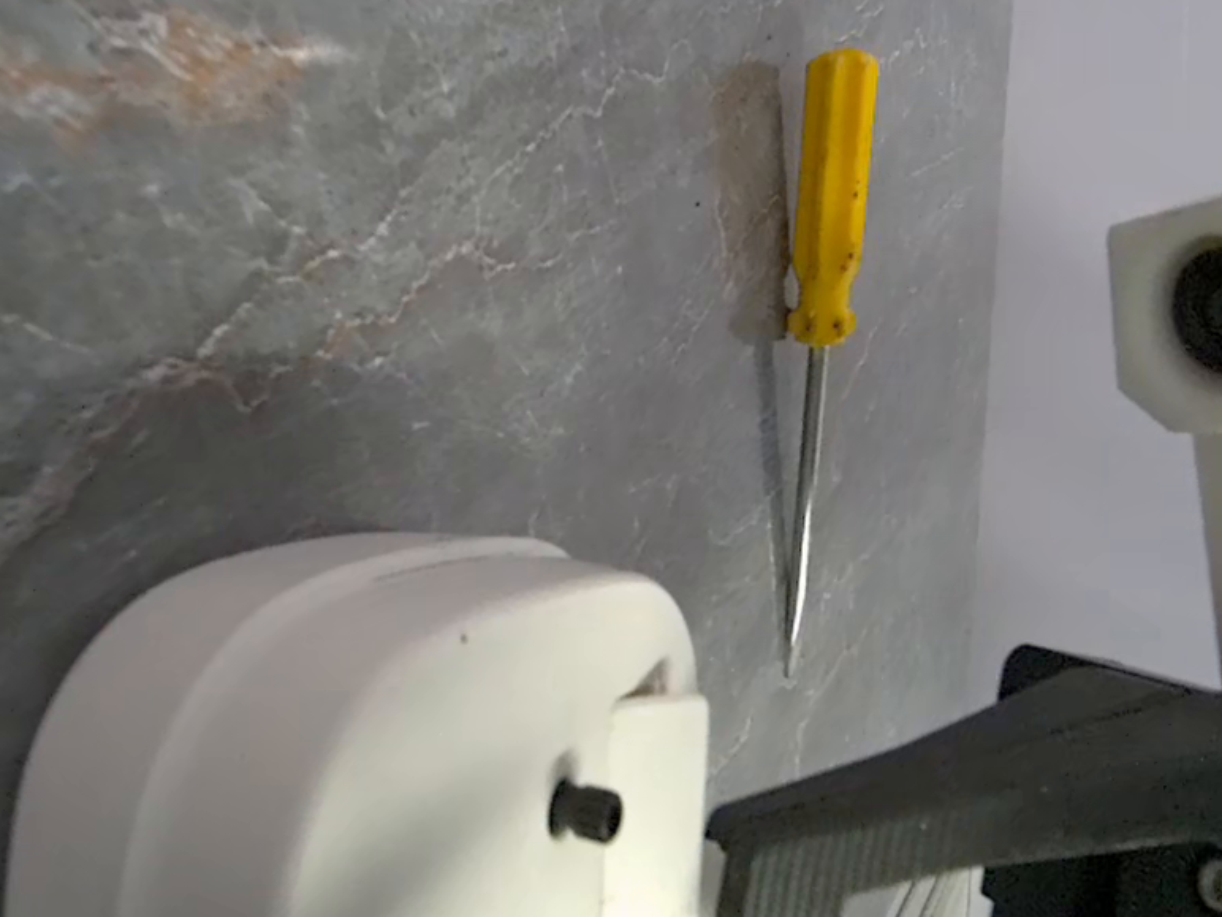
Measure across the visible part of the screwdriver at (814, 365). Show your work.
Actual size: about 15.9 cm
Opposite edges: (785, 672), (846, 46)
Apparent size = sqrt((846 - 785)^2 + (672 - 46)^2) = 629 px
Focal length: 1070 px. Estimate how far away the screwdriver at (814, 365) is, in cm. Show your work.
Depth = focal length * actual size / apparent size = 1070 * 15.9 / 629 = 27.0 cm
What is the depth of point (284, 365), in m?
0.135
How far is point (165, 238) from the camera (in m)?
0.118
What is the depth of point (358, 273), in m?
0.144
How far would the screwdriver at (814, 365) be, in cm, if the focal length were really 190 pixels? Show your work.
Depth = focal length * actual size / apparent size = 190 * 15.9 / 629 = 4.8 cm
